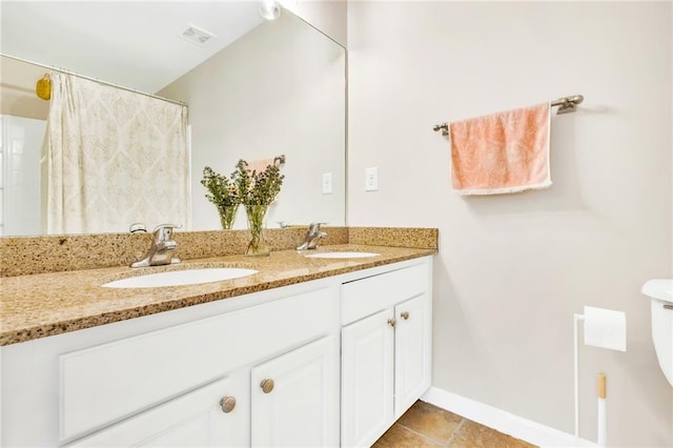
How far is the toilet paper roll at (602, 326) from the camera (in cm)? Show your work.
Edge pixels: (605, 308), (605, 348)
True size ≈ 12.6 cm
Size in pixels = 348 − 308 = 40 px
Focal length ≈ 320 px
Depth = focal length × true size / size in pixels = 320 × 12.6 / 40 = 100.8 cm
